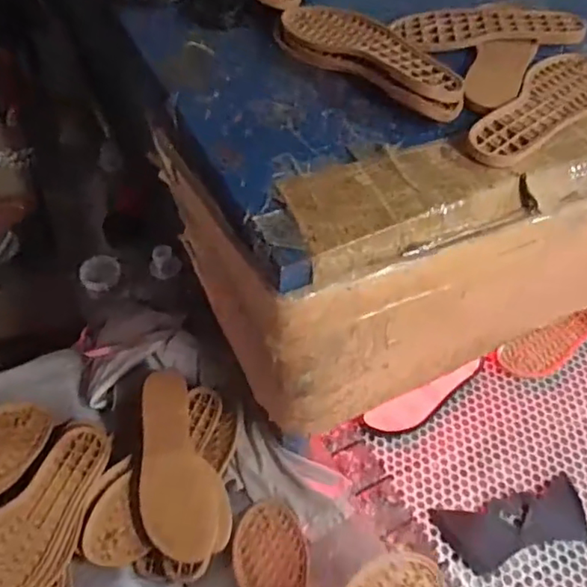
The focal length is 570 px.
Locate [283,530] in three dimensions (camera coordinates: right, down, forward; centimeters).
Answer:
(-1.3, 30.0, 71.5)

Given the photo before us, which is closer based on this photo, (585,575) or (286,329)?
(286,329)

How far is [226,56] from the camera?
699mm

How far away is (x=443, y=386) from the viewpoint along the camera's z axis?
876 mm

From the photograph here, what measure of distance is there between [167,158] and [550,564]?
702 millimetres

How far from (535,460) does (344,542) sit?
0.312 m

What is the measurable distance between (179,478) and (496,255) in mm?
457

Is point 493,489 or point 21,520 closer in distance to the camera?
point 21,520

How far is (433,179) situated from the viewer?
55.4cm

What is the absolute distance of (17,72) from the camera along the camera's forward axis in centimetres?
119.2

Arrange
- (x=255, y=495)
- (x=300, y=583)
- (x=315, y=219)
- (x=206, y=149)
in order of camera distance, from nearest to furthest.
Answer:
(x=315, y=219) < (x=206, y=149) < (x=300, y=583) < (x=255, y=495)

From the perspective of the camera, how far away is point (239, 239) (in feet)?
1.795

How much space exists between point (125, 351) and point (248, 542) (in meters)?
0.328

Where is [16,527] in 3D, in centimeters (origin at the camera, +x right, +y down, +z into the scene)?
(-30.0, 25.4, 62.5)

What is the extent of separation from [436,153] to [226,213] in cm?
22.0

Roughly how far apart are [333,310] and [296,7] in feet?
1.402

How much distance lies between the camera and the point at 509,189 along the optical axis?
0.553 metres

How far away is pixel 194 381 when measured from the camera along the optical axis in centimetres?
82.3

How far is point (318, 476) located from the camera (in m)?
0.741

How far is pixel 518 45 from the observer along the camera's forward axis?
0.702m

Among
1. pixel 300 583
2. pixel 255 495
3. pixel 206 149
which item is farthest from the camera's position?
pixel 255 495

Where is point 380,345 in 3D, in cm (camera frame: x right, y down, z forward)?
(9.7, 5.8, 63.0)

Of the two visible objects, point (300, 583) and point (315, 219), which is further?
point (300, 583)
